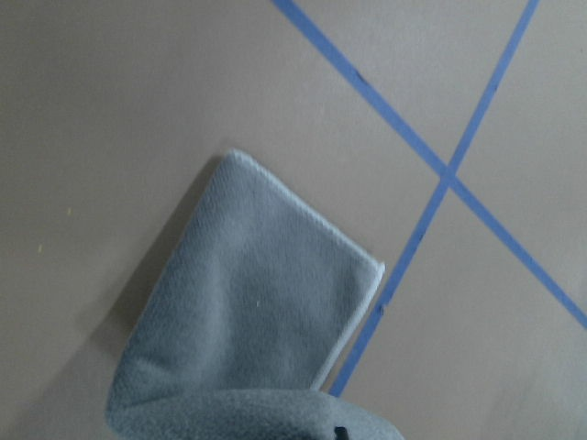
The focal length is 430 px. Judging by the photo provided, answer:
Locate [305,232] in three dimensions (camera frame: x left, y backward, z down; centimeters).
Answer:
(-0.7, -25.4, 0.6)

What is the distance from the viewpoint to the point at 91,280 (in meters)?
0.206

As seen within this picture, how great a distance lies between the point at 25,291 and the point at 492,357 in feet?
1.085

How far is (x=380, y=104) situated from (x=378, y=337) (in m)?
0.155

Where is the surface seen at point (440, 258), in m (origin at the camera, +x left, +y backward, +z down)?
(-0.107, -0.311, 0.027)

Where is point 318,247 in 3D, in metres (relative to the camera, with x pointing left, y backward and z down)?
(-0.015, -0.259, 0.015)

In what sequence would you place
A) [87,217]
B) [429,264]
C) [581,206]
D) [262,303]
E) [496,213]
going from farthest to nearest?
[581,206], [496,213], [429,264], [262,303], [87,217]

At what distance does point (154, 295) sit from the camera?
0.711 feet

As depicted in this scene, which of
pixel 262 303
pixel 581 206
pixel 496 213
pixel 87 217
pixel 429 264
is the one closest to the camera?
pixel 87 217

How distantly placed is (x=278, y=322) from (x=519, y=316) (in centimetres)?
22.9

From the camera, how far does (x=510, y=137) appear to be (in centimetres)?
34.0

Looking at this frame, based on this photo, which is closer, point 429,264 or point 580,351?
point 429,264

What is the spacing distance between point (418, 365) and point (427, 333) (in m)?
0.024

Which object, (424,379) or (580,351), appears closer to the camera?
(424,379)

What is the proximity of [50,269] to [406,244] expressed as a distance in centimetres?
21.4

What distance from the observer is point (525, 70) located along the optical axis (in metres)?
0.344

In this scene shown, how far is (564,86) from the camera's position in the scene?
0.370m

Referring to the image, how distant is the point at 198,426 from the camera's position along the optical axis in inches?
7.29

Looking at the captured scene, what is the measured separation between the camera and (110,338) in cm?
21.2

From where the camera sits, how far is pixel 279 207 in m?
0.245

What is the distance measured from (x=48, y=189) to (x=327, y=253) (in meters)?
0.153

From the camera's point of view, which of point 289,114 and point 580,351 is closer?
point 289,114

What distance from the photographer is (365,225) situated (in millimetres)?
276
